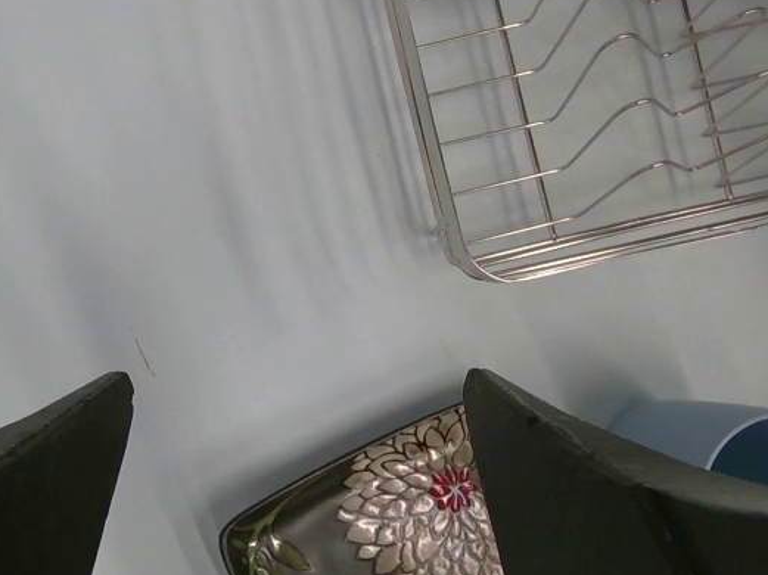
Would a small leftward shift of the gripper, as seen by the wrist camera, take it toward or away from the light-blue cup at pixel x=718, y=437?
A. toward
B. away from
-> B.
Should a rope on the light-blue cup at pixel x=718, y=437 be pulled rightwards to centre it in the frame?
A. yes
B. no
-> B.
